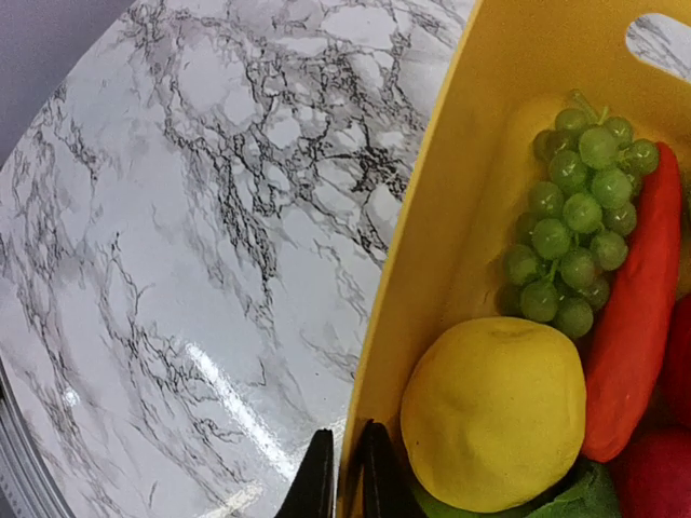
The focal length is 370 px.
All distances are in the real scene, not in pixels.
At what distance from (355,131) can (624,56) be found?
15.9 centimetres

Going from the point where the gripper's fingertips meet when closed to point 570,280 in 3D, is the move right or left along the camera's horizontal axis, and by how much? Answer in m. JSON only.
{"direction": "right", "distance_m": 0.098}

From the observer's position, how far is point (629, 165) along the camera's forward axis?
0.134 metres

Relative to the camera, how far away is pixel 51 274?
262 mm

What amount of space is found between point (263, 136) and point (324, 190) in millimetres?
58

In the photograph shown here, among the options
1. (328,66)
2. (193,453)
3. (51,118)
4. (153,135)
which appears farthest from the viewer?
(51,118)

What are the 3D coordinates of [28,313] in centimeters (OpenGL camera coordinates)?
(-29.0, -5.4, -26.5)

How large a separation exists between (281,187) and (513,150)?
133mm

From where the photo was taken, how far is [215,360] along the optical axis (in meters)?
0.212

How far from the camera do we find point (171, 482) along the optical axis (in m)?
0.205

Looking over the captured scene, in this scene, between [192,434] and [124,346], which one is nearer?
[192,434]

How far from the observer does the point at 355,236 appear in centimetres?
20.5

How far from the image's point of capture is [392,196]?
0.669ft

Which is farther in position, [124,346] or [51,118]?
[51,118]

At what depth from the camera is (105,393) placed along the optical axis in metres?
0.229

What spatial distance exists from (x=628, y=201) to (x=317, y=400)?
187 mm

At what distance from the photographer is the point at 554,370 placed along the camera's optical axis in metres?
0.099

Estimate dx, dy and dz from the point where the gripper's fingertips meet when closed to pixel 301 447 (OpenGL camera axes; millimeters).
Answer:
(-21, -56, -98)

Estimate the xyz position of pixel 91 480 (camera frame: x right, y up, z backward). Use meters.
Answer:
(-0.202, -0.185, -0.221)

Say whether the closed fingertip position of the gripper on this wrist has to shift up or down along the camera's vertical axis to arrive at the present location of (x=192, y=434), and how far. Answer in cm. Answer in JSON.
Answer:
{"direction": "down", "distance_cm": 6.2}

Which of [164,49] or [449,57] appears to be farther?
[164,49]

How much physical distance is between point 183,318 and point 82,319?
0.106 meters

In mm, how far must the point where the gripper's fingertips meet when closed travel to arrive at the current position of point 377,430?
13

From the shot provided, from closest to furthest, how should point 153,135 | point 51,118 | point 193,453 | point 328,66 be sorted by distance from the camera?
point 193,453 < point 328,66 < point 153,135 < point 51,118

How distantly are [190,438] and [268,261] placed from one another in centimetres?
12.7

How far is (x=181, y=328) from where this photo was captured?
0.724 feet

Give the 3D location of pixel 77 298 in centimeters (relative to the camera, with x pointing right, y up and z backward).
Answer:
(-20.9, -3.4, -24.9)
